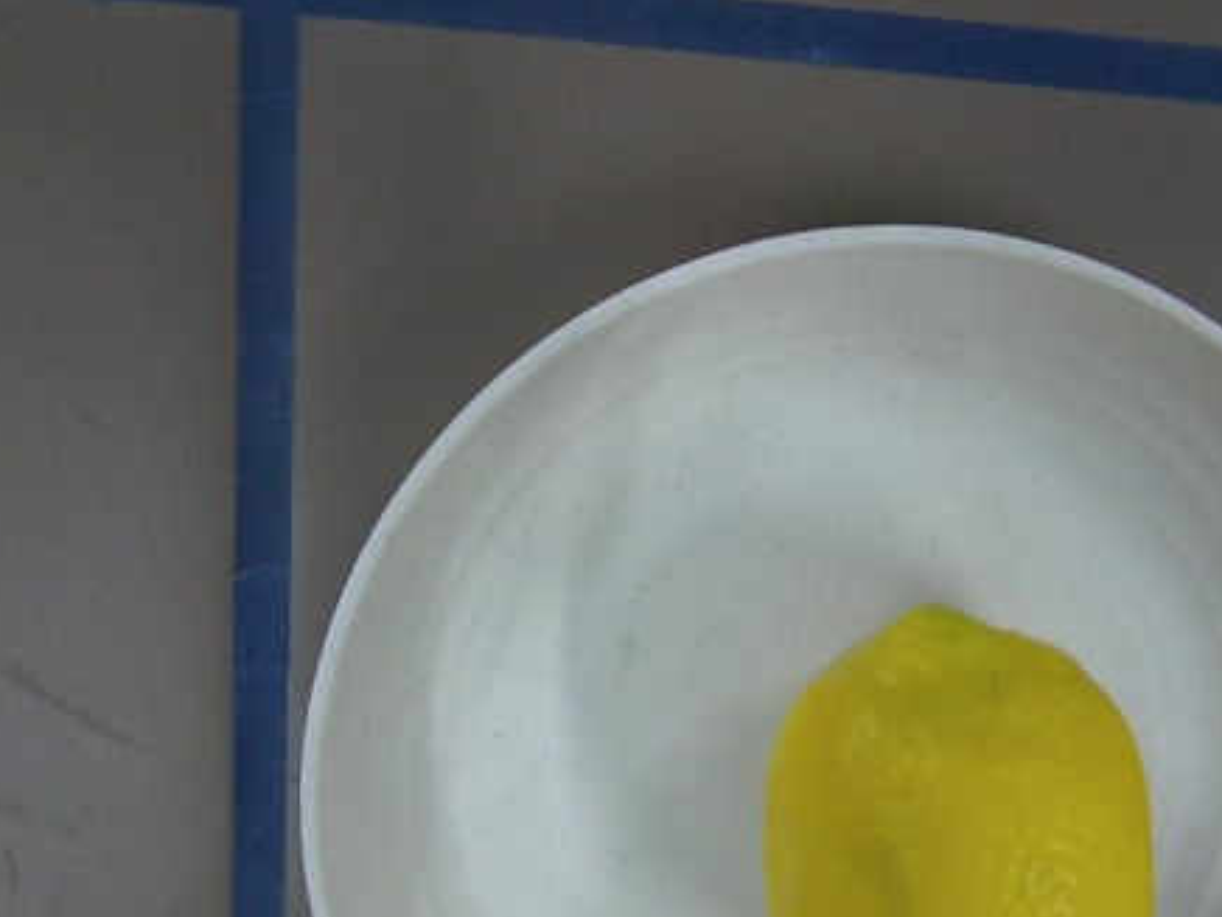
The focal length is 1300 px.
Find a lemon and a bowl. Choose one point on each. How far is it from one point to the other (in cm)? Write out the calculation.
Lemon: at (957, 786), depth ≈ 18.6 cm
Bowl: at (814, 436), depth ≈ 23.5 cm
Difference across the image ≈ 5.7 cm
Depth difference = 23.5 − 18.6 = 4.9 cm
Distance = √(difference across the image² + depth difference²) = √(5.7² + 4.9²) = 7.5 cm
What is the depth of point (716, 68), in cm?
22.8
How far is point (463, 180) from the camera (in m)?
0.228
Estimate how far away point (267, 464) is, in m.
0.234
